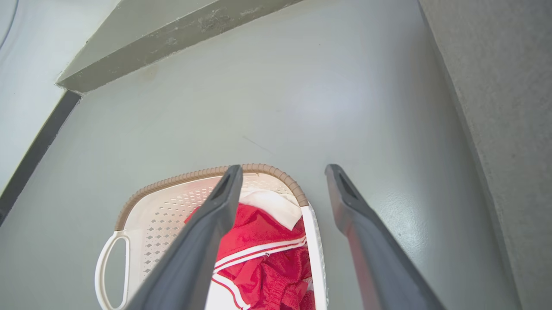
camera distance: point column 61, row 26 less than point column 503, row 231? No.
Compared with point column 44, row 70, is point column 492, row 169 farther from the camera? No.
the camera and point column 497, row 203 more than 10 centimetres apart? Yes.
